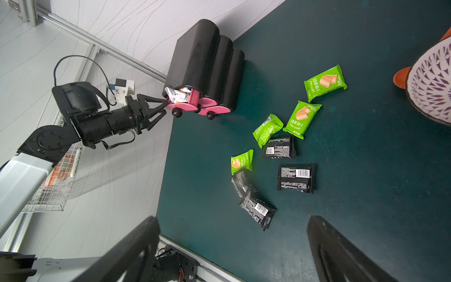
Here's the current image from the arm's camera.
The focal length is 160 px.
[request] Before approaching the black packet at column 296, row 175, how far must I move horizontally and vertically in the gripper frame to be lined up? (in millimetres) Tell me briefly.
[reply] Move the gripper 135 mm right and 121 mm down.
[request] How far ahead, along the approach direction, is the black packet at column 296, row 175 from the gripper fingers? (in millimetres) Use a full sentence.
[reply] Moving straight along its axis, the tool tip reaches the level of the black packet at column 296, row 175 after 196 mm.
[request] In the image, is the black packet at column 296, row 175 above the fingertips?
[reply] Yes.
